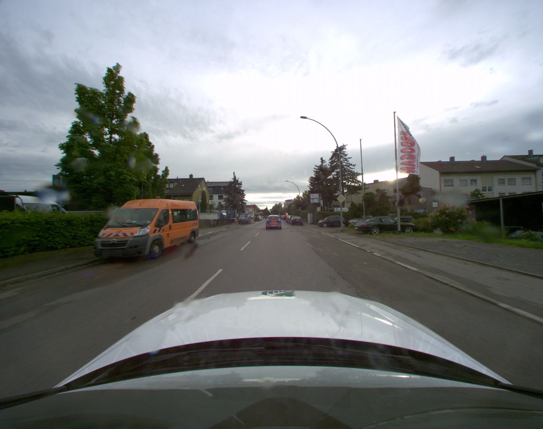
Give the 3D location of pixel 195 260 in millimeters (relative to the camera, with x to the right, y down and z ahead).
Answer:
(-2701, 1608, 7331)

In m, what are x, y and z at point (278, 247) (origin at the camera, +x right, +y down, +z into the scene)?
(0.32, 1.53, 9.45)

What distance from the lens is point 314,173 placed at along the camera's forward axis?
40.0 m

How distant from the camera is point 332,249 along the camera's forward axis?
350 inches

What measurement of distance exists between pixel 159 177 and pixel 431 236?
21.6 m

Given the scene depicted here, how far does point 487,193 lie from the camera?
37.5m

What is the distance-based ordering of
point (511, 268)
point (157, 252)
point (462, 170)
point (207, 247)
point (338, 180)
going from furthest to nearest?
point (462, 170) → point (338, 180) → point (207, 247) → point (157, 252) → point (511, 268)

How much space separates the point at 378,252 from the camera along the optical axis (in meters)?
7.97

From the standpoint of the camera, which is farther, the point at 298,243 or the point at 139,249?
the point at 298,243

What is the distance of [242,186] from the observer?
54.0 m

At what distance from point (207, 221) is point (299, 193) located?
1116 inches

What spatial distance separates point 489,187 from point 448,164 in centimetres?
809

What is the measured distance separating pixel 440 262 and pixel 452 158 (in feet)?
162

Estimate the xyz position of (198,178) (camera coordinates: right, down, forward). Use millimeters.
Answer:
(-18299, -8970, 51278)

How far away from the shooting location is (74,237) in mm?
9838

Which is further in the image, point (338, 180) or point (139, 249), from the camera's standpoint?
point (338, 180)

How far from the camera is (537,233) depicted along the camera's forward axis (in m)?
10.7

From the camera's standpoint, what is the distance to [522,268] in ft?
16.4

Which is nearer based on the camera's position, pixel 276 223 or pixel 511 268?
pixel 511 268

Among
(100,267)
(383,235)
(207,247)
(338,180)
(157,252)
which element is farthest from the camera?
(338,180)

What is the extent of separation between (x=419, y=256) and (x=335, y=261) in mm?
3079

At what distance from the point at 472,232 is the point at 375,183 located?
23.0m

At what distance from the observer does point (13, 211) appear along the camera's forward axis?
8040mm
